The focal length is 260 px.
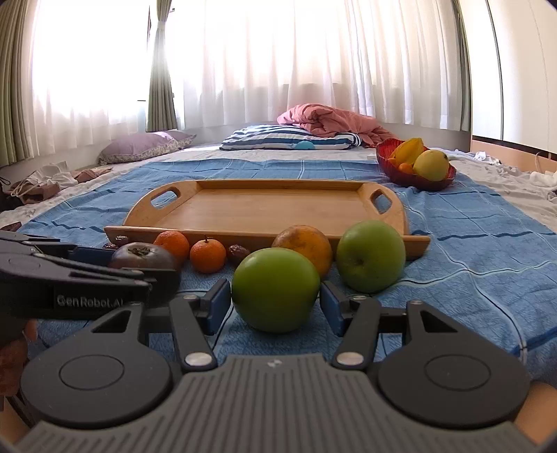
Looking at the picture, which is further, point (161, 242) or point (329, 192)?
point (329, 192)

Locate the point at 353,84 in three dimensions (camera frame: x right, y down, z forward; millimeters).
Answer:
(531, -939, 1544)

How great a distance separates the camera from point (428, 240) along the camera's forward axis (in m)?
0.229

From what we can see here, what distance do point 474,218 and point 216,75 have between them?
1.844 metres

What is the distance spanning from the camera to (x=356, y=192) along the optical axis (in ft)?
1.465

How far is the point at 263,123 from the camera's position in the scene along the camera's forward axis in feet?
5.673

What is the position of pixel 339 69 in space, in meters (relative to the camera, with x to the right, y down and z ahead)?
(0.440, -1.047, 1.528)

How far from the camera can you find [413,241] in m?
0.230

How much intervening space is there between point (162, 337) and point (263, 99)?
5.872 feet

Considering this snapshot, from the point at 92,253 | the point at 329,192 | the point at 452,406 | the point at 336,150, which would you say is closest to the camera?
the point at 452,406

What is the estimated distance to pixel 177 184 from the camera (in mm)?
438

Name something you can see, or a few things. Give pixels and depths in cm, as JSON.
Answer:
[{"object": "green apple", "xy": [275, 289], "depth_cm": 12.1}]

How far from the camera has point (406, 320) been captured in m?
0.080

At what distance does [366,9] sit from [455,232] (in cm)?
185.2

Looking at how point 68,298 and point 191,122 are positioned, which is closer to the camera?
point 68,298

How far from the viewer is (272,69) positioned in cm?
157.5

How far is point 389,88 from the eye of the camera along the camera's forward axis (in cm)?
149.0

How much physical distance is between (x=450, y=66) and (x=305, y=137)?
1343mm
